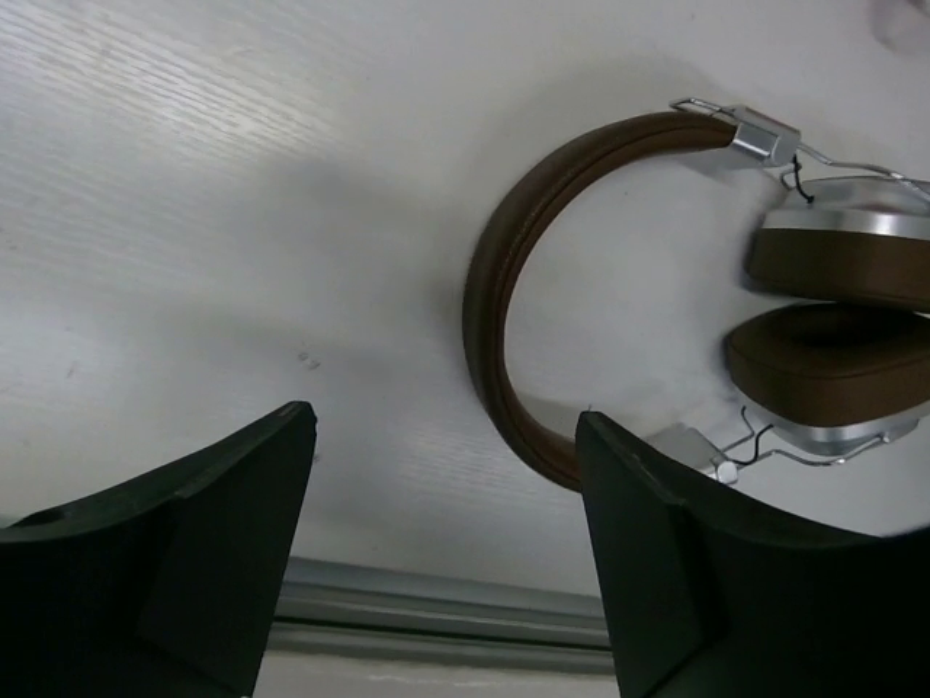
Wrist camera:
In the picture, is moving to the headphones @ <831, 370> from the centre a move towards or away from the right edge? towards
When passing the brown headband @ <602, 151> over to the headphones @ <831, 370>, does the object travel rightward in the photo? yes
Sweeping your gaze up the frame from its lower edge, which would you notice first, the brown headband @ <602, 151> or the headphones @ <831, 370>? the headphones
